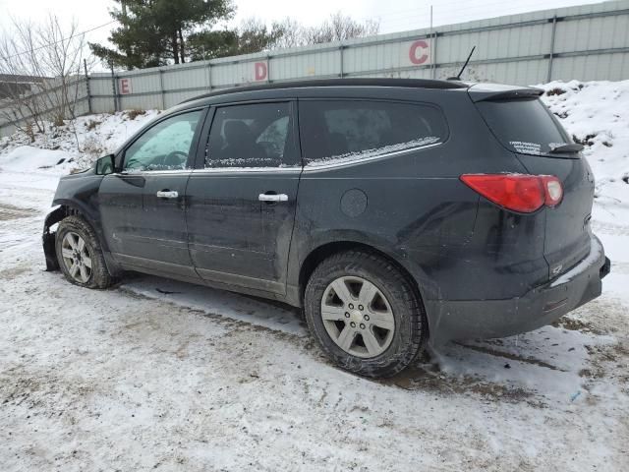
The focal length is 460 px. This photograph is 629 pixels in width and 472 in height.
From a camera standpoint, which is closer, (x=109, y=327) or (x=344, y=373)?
(x=344, y=373)

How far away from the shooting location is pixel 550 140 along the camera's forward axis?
2.65m

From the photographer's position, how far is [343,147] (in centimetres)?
284

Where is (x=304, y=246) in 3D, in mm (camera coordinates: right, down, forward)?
(-65, 65, 2900)

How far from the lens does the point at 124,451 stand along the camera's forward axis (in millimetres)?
2201

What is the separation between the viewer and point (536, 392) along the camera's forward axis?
264cm

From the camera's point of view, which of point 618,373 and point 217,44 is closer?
point 618,373

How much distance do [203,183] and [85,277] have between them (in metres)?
1.94

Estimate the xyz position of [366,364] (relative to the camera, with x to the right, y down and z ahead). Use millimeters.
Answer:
(312, 775, 2791)

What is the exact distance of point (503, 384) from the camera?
8.95ft

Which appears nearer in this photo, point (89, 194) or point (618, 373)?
point (618, 373)

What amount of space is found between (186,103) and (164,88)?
19.1m

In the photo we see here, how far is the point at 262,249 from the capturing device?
10.2 feet

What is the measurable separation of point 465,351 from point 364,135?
1.60 metres

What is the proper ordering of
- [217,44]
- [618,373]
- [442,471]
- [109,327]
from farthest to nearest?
[217,44]
[109,327]
[618,373]
[442,471]

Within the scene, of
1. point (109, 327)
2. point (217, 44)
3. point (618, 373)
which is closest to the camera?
point (618, 373)

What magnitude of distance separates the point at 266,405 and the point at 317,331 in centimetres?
60

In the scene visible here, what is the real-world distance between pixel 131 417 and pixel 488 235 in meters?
2.09

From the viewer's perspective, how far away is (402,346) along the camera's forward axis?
2.65 meters

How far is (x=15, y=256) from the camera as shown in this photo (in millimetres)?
5598

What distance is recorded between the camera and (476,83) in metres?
2.74

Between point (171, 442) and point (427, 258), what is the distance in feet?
5.22

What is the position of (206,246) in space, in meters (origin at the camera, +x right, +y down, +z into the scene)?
(-0.79, 0.08, 3.41)
